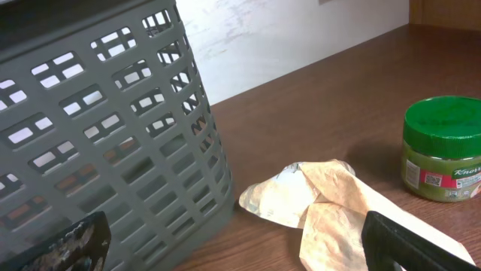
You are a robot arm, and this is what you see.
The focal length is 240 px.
Question: With 20 centimeters more along my pointing direction, would I still be short of the jar?
A) Yes
B) No
Answer: B

Question: Is the jar leftward or rightward of the gripper?
A) right
B) left
Answer: A

